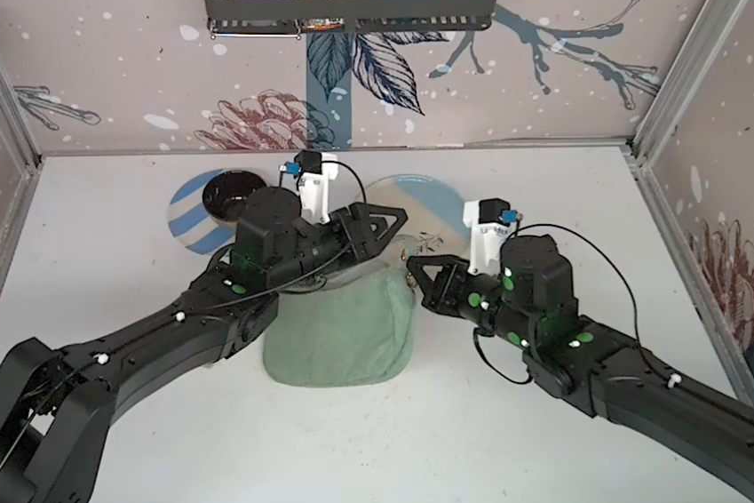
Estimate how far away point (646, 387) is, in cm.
55.6
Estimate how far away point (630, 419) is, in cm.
57.2
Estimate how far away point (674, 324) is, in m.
1.025
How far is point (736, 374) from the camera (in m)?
0.991
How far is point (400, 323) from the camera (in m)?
0.794
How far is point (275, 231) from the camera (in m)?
0.649
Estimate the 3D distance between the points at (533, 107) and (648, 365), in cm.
76.2
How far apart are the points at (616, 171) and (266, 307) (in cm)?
84.7
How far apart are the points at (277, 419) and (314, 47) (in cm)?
62.6
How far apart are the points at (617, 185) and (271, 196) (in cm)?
81.0
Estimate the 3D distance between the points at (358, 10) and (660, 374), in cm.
57.7
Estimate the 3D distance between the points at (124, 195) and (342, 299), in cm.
49.4
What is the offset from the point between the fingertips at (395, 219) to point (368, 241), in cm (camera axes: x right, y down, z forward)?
-4.2, 2.2, -7.3
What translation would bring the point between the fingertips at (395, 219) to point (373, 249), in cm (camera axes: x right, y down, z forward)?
-3.6, 3.1, -7.4
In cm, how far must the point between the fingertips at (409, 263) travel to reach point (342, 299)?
10.8
